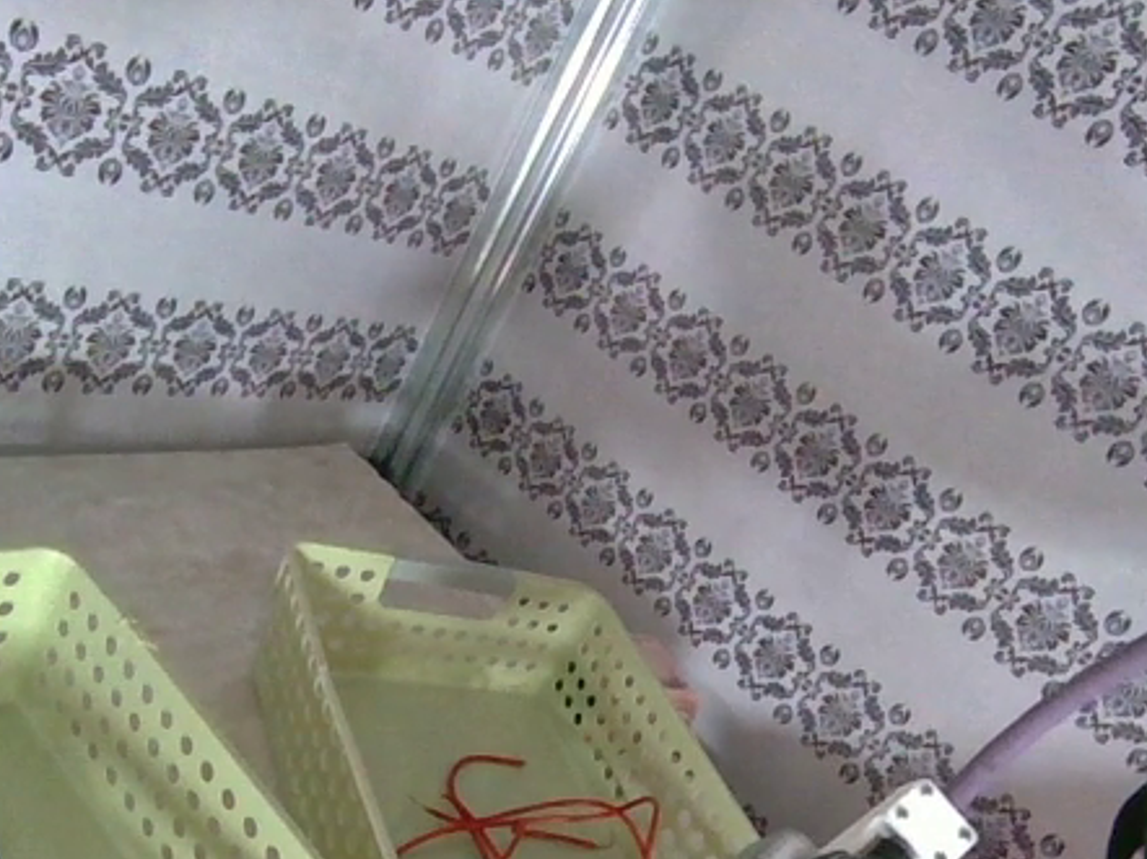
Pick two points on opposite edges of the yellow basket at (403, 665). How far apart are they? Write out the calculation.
True span ≈ 21.4 cm
Edges: (277, 752), (665, 697)
Span in the image = √((665 − 277)² + (752 − 697)²) = 392 px
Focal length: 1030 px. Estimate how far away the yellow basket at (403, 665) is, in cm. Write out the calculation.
Depth = focal length × true span ÷ span in the image = 1030 × 21.4 ÷ 392 = 56.2 cm
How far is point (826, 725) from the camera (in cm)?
69.9
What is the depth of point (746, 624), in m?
0.725
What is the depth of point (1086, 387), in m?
0.585
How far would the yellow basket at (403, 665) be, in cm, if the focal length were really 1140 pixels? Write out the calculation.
Depth = focal length × true span ÷ span in the image = 1140 × 21.4 ÷ 392 = 62.2 cm
